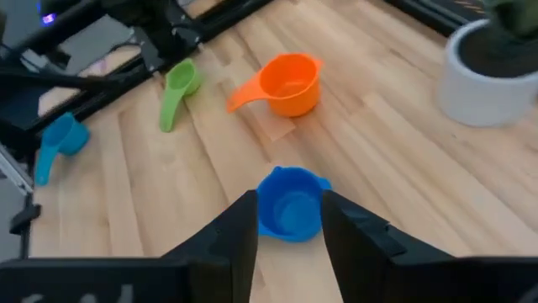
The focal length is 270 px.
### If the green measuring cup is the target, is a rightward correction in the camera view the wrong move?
yes

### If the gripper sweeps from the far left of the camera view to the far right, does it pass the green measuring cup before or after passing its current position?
before

